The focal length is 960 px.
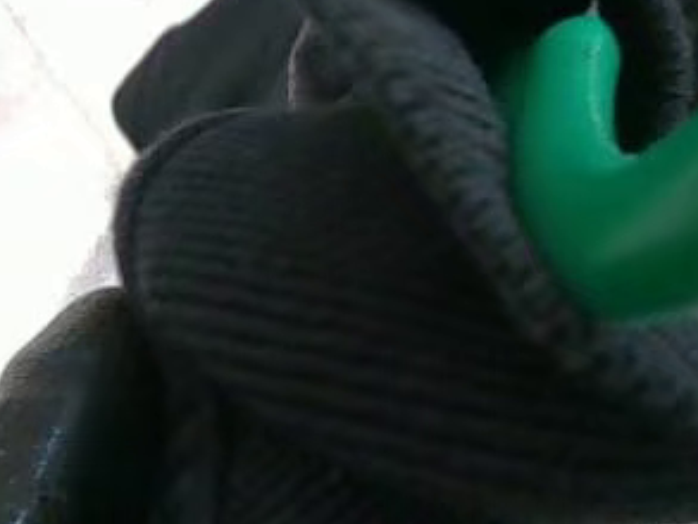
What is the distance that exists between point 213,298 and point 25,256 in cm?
79.0

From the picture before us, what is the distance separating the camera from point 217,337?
6.9 cm

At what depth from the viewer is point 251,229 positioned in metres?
0.069

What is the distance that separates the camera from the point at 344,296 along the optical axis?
6.4 centimetres

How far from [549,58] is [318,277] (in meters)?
0.021

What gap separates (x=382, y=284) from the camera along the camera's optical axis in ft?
0.206

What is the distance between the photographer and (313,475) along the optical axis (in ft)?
0.221

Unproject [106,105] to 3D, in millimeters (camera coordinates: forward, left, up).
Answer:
(901, 226, 144)

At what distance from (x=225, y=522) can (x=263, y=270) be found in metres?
0.019

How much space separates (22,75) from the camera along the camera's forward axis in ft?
2.930

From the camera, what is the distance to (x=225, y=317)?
6.9 cm

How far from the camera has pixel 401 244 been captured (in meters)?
0.063

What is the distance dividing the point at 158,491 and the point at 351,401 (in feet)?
0.069

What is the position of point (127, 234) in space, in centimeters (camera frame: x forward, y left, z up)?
(8.1, 1.9, 0.2)

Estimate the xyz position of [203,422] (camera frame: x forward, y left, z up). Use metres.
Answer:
(0.072, 0.011, -0.012)

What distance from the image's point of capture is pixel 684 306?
0.058 metres

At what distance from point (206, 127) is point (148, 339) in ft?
0.061
